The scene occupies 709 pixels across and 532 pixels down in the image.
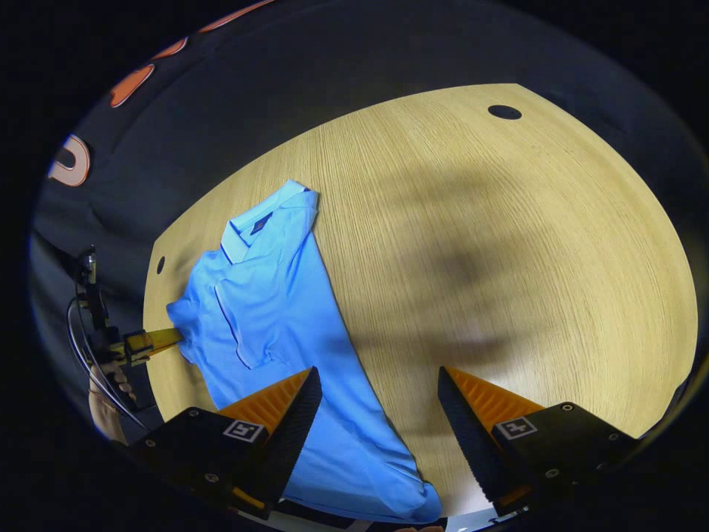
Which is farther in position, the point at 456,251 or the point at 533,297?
the point at 456,251

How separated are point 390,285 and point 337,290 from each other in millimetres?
55

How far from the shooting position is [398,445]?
156mm

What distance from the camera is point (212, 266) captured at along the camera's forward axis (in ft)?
1.09

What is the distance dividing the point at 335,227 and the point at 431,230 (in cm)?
11.0

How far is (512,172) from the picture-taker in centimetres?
20.4

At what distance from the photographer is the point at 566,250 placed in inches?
6.12

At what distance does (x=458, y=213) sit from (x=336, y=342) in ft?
0.62

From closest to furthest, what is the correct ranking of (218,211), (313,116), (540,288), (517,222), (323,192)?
1. (540,288)
2. (517,222)
3. (323,192)
4. (313,116)
5. (218,211)

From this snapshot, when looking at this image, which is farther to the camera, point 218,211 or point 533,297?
point 218,211

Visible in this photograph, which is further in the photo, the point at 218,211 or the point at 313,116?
the point at 218,211

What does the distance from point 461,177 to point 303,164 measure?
25.0cm

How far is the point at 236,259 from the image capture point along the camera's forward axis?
0.32 meters

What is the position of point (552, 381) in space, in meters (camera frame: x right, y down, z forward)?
(0.167, 0.113, 0.124)

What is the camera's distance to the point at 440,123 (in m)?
0.27

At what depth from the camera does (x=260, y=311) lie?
0.857ft

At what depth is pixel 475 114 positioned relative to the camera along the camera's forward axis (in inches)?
9.98

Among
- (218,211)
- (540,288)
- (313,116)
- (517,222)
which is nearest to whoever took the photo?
(540,288)

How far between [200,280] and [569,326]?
496 mm

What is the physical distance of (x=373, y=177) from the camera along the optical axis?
27.7 cm

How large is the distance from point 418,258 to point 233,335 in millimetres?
252

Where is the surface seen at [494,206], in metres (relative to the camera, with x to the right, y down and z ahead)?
(0.140, -0.070, 0.202)

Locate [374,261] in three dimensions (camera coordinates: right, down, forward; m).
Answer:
(0.019, -0.005, 0.235)
